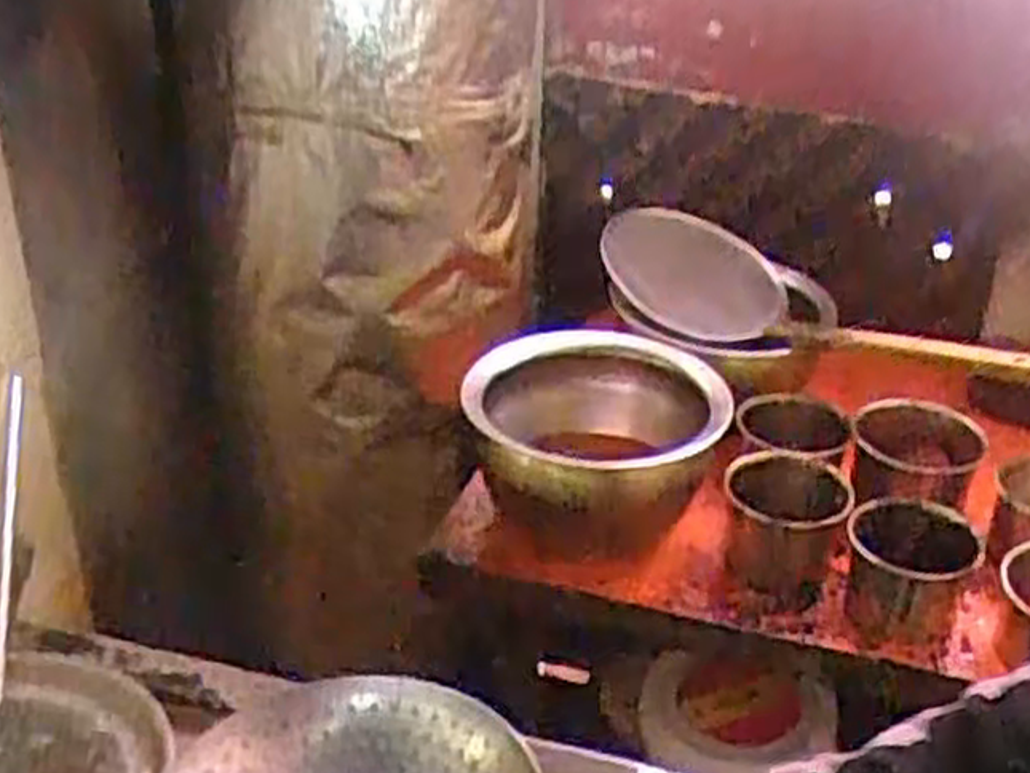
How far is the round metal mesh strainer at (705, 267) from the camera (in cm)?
156.5
